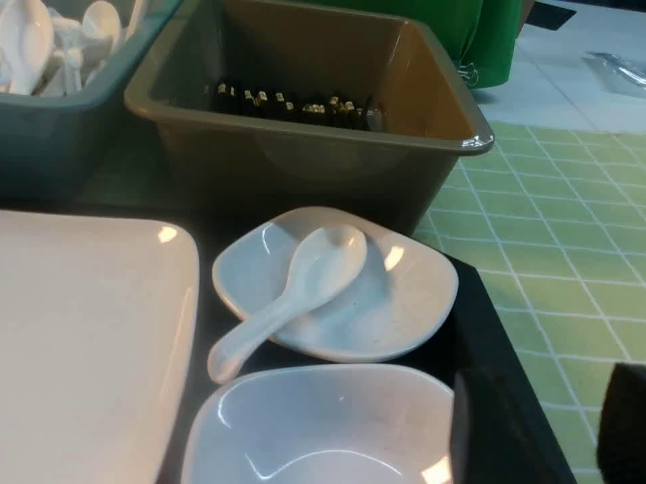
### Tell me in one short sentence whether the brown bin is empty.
No, there are dark items inside the brown bin.

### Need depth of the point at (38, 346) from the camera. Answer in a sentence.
It's 30.7 cm away.

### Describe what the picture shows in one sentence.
White dishes and a white spoon sit on a dark surface in front of a brown bin and a grey bin of white utensils, with a green checked covering to the right.

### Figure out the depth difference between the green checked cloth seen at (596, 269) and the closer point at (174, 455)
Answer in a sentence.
The green checked cloth seen at (596, 269) is 17.8 cm farther back.

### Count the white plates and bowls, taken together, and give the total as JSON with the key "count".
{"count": 3}

